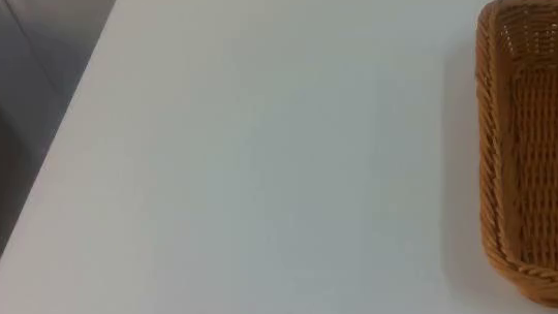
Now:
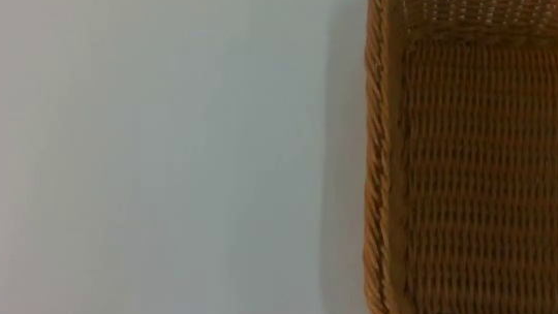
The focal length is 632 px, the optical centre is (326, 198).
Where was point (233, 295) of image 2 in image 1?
[366, 268]
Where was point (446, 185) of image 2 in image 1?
[556, 179]
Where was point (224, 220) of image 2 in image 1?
[358, 211]
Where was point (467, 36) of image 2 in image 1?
out of view
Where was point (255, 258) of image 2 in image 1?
[385, 240]
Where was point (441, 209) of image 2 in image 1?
[552, 197]
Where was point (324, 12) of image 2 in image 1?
[439, 57]
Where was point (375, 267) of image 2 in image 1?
[491, 222]
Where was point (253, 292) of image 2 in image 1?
[384, 266]
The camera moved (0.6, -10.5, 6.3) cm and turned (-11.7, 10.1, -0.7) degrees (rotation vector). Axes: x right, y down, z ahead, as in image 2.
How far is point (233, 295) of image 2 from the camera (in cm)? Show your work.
Same point in image 1: (366, 268)
Lens distortion: small
With the camera's turn undone = (366, 268) rotated by (11.7, -10.1, 0.7) degrees = (254, 138)
Shift in y = 138 - 295 = -157 px
Pixels from centre = 138 - 198 = -60 px
Depth = (focal length * move down - pixels from centre * move ahead) / shift = (632 * (-10.5) - (-60) * 6.3) / (-157) = (-6636 - (-378)) / (-157) = -6258 / (-157) = 39.9 cm
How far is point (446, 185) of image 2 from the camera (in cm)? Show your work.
Same point in image 1: (556, 179)
Lens distortion: small
With the camera's turn undone = (556, 179) rotated by (11.7, -10.1, 0.7) degrees = (441, 53)
Shift in y = 53 - 185 = -132 px
Pixels from centre = 53 - 198 = -145 px
Depth = (focal length * move down - pixels from centre * move ahead) / shift = (632 * (-10.5) - (-145) * 6.3) / (-132) = (-6636 - (-913.5)) / (-132) = -5722.5 / (-132) = 43.4 cm
